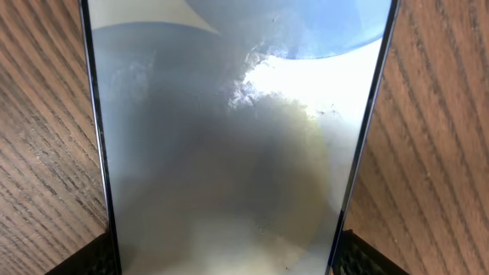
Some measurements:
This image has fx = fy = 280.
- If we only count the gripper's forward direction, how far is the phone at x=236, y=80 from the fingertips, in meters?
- Still 0.006 m.
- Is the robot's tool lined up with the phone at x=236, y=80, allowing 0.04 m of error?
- No
